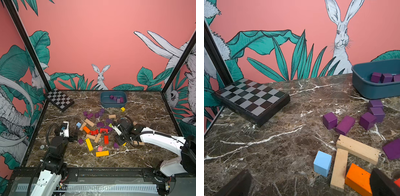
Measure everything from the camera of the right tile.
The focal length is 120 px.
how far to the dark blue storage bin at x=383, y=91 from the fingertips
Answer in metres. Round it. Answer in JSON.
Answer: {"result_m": 0.39}
